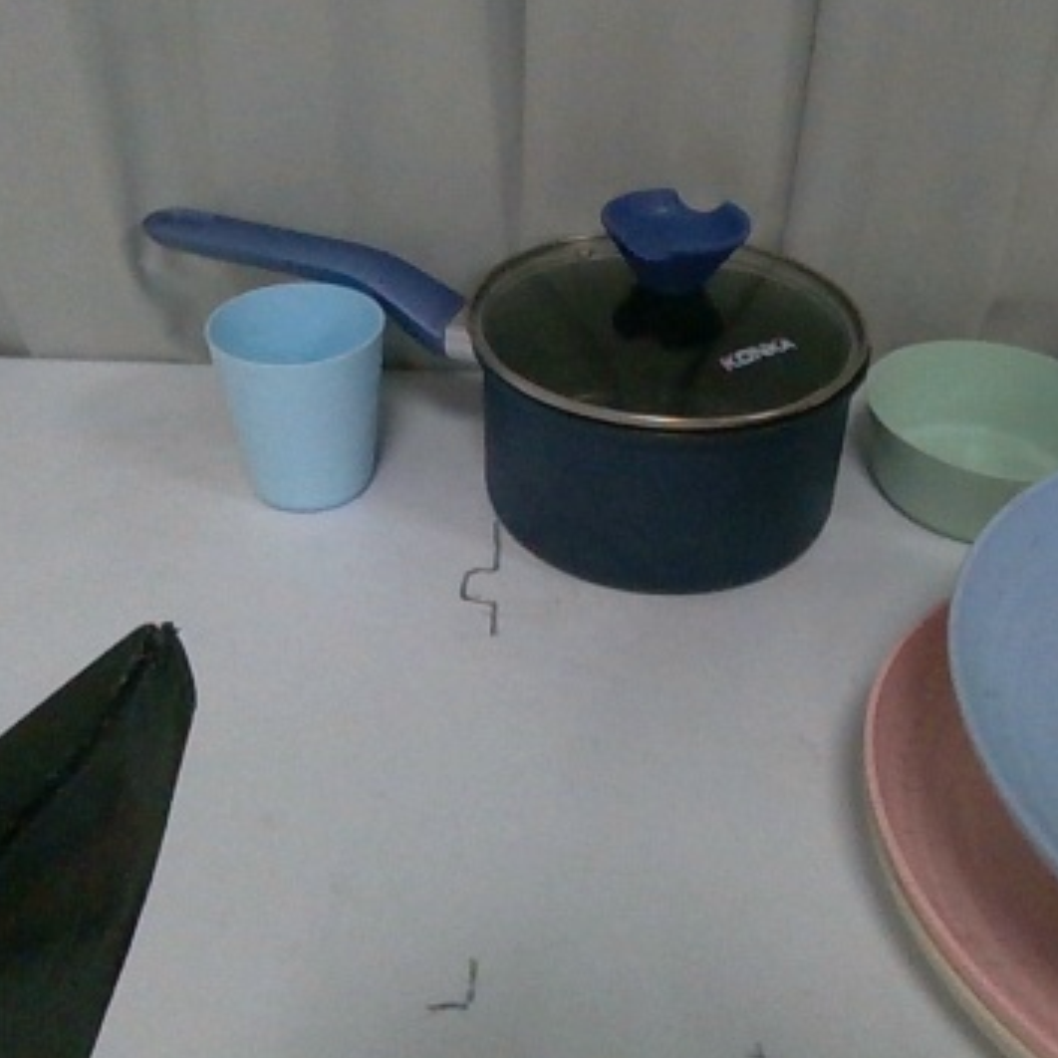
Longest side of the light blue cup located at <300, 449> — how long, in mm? About 103 mm
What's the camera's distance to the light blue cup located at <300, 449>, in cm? About 52.0 cm
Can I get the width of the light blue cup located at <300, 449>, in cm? About 6.4 cm
